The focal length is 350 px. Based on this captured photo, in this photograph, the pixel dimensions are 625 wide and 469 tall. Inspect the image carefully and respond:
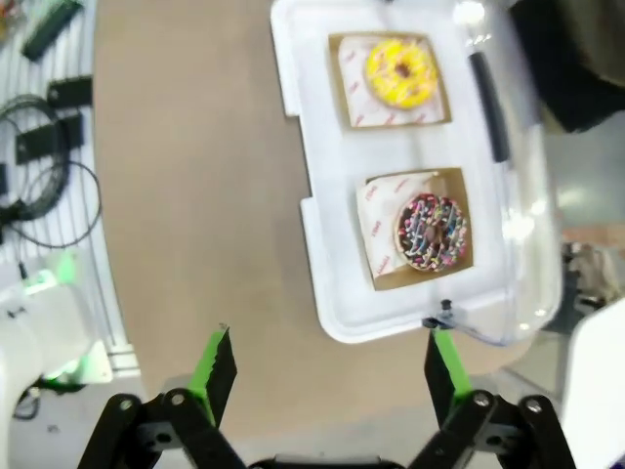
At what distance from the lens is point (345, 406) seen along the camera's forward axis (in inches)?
17.83

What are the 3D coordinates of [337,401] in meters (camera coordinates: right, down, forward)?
(0.033, 0.215, 0.450)

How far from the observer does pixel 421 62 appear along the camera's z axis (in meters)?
0.40

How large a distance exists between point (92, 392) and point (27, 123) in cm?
116.9

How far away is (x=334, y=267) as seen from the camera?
0.42 metres

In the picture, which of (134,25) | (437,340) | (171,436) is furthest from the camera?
(134,25)

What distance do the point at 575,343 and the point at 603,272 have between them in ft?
2.48

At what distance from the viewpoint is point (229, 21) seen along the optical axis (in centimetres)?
39.1

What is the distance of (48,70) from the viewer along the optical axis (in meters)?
0.47

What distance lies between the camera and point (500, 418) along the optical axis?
8.4 centimetres

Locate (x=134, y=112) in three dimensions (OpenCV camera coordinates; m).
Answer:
(-0.221, -0.161, 0.380)

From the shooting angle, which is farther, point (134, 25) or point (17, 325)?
point (134, 25)

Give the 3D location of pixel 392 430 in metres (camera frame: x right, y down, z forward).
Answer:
(0.336, 0.794, 1.337)

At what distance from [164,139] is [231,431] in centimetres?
39.0

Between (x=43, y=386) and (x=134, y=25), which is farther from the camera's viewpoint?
(x=43, y=386)

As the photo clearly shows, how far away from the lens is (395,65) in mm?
396

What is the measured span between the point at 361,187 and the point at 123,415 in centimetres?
36.0

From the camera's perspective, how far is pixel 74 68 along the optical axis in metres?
0.48

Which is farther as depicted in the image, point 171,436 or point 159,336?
point 159,336

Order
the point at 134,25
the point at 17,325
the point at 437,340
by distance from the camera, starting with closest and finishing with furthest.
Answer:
the point at 437,340 → the point at 17,325 → the point at 134,25

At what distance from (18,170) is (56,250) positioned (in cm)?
17.4

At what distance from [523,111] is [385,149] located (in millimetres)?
195

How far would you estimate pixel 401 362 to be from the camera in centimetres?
45.8
